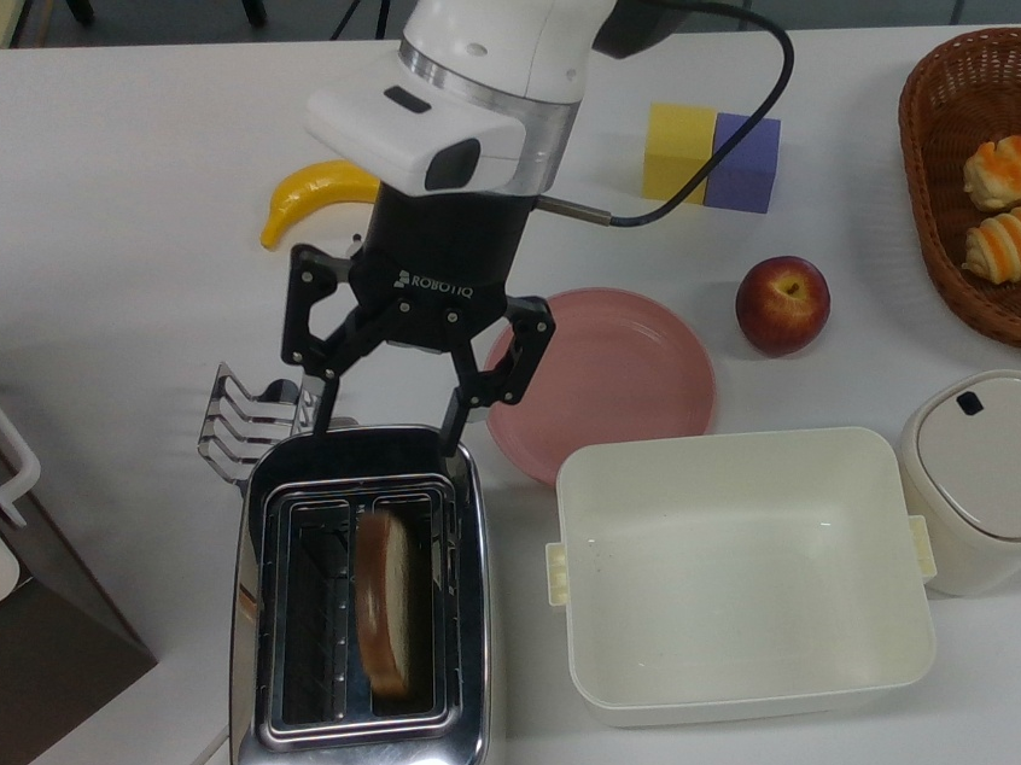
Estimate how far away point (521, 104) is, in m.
0.478
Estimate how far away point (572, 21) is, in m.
0.468
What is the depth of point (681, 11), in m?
0.574
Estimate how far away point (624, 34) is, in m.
0.583
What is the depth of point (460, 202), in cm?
50.5
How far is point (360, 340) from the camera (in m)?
0.558
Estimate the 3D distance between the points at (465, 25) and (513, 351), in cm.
18.7
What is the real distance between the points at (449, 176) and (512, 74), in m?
0.053
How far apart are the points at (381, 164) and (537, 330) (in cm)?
15.3
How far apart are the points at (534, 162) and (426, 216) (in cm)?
5.7
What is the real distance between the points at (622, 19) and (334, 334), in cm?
22.7
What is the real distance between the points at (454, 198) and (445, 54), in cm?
6.5
